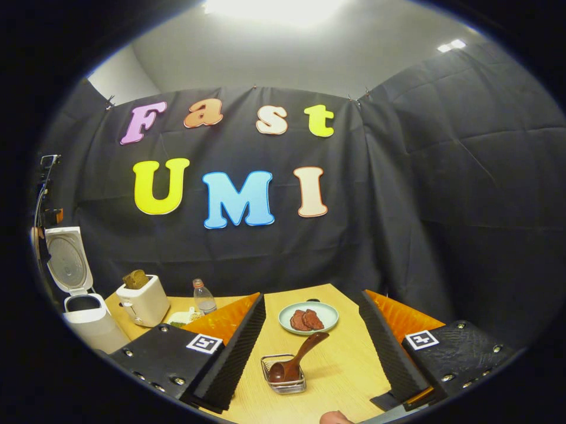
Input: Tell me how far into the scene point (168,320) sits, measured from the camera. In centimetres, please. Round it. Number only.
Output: 50
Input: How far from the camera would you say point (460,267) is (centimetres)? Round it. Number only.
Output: 49
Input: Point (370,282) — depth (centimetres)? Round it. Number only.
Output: 86
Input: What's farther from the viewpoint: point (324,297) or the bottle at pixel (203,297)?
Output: point (324,297)
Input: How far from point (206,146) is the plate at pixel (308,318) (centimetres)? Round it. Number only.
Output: 99
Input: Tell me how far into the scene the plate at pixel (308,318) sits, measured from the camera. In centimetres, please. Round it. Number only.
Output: 51
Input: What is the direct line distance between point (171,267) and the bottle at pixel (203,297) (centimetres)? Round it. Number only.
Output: 52
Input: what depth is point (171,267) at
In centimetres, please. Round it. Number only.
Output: 85
